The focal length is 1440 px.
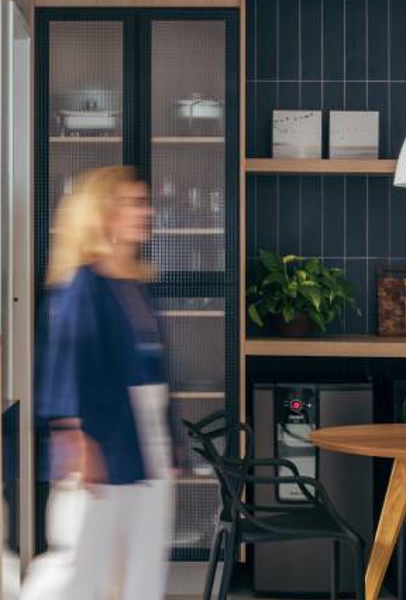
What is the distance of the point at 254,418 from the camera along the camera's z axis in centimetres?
597

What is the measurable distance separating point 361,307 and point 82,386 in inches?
107

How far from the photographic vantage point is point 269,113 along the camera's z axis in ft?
21.6

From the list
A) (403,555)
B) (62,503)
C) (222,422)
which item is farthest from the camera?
(222,422)

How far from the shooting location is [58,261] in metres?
4.19

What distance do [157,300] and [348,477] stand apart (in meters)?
1.09

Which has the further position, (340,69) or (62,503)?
(340,69)

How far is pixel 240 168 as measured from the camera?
6.03 meters

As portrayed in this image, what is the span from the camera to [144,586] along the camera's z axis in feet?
14.0

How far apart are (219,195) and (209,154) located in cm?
18

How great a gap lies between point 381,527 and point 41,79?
247 cm

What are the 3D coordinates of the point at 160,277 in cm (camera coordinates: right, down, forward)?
(-18, -10, 603)

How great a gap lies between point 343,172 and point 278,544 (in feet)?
5.54

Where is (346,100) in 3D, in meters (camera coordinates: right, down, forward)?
(0.66, -0.92, 6.59)

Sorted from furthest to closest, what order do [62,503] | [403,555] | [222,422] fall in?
[222,422] → [403,555] → [62,503]

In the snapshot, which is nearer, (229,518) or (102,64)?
(229,518)

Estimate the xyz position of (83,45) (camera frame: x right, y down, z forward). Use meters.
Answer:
(-0.50, -1.07, 6.03)

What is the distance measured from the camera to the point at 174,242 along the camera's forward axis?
605 cm

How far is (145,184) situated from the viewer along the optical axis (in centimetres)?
602

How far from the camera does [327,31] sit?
6.60m

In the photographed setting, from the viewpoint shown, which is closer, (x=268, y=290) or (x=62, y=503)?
(x=62, y=503)

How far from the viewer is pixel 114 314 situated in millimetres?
4143

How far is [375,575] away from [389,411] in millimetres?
1635
